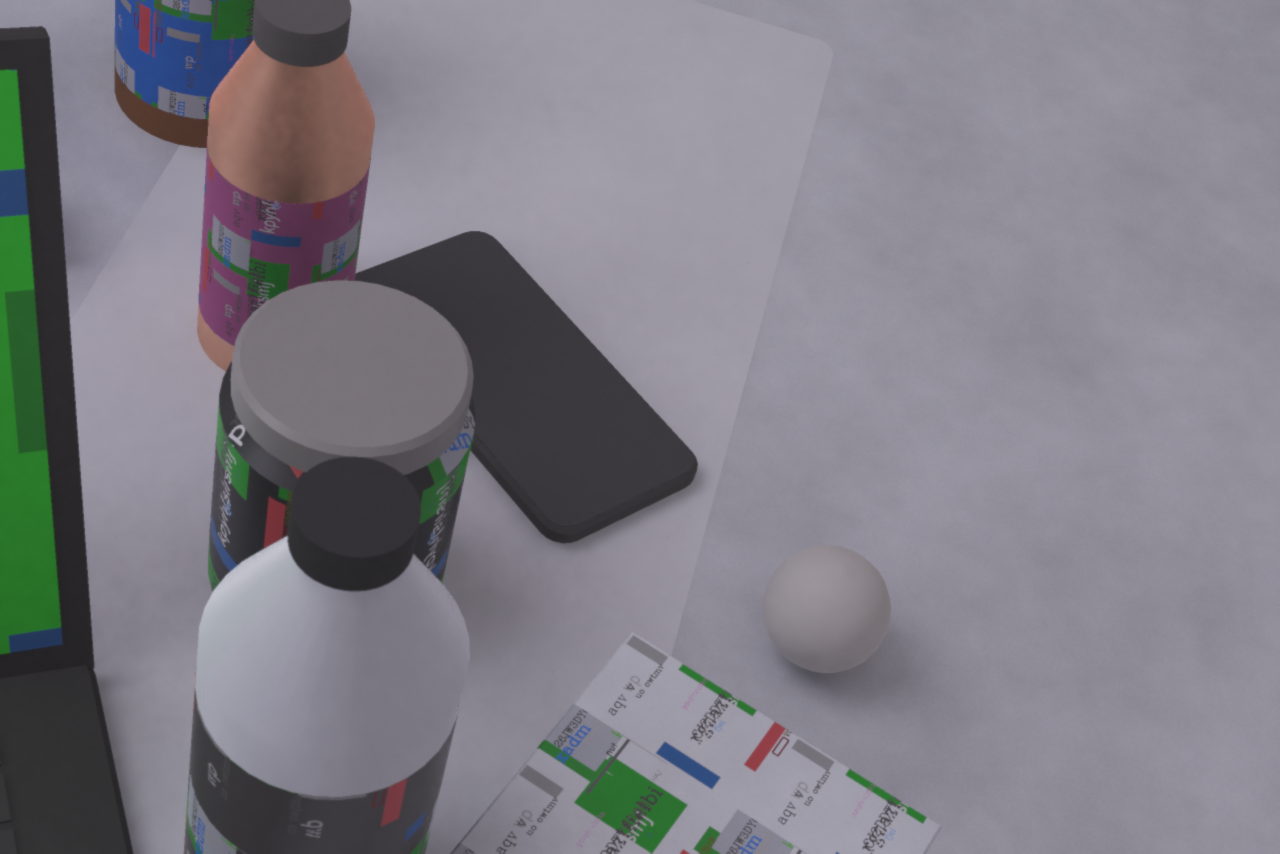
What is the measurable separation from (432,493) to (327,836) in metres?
0.124

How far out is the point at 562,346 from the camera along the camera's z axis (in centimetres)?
76.2

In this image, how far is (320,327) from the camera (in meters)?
0.610

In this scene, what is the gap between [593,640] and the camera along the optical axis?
0.686 meters

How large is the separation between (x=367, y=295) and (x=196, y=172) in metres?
0.205

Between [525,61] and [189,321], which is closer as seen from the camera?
[189,321]

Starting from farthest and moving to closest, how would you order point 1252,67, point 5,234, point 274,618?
1. point 1252,67
2. point 5,234
3. point 274,618

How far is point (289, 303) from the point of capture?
0.614m

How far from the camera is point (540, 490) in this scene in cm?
71.4

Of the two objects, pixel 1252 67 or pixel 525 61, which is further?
pixel 1252 67

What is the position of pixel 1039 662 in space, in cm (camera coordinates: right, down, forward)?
(14.0, 8.3, 71.8)

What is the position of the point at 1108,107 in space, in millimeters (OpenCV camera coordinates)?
(216, -148, 946)

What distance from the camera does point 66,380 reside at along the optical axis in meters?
0.580

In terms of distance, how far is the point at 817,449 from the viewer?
76.5 centimetres

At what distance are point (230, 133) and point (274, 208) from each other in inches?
1.12

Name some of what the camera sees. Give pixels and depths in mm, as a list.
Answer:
- phone (543, 393): 744 mm

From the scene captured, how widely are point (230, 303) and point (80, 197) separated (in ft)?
0.356

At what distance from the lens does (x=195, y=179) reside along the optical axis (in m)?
0.794
